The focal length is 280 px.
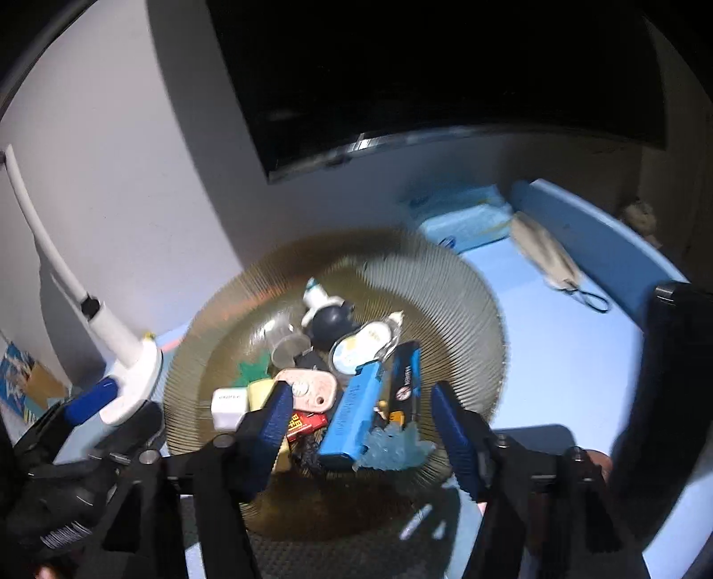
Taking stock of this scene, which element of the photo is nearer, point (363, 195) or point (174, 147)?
point (174, 147)

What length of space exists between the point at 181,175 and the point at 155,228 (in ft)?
0.278

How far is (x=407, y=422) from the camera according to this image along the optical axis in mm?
177

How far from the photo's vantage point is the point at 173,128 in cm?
21.6

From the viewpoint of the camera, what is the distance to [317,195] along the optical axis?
343mm

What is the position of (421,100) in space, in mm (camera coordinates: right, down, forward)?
(59, -197, 195)

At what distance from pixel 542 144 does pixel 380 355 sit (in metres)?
0.510

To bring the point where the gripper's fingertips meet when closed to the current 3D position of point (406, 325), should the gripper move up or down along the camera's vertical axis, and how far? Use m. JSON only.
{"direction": "up", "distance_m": 0.024}

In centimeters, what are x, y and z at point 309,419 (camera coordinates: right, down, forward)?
(-3.8, 8.5, 20.4)

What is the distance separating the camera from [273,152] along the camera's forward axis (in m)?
0.202

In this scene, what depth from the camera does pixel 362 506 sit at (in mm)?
159

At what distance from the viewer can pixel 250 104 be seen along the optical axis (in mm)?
167

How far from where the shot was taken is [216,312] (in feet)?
0.882

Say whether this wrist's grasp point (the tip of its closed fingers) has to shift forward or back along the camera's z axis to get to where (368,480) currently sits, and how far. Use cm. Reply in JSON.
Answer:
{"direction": "forward", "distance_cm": 4.4}

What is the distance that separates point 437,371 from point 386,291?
10.5cm

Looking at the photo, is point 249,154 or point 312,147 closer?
point 312,147

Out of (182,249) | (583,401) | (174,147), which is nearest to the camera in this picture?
(583,401)

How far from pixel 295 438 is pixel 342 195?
0.304 m

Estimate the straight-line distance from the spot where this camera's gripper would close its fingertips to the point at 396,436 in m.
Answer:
0.062

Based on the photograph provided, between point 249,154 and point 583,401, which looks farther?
point 249,154

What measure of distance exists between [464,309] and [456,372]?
0.050 m

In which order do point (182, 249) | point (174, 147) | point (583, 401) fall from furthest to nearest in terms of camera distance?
point (182, 249)
point (174, 147)
point (583, 401)

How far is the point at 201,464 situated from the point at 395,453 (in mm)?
130

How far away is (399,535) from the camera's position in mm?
142

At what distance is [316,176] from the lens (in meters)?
0.325

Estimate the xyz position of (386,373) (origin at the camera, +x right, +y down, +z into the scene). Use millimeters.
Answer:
(24, 52, 227)

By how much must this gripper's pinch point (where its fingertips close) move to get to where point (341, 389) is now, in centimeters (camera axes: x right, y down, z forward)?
(-1.6, 2.9, 9.8)
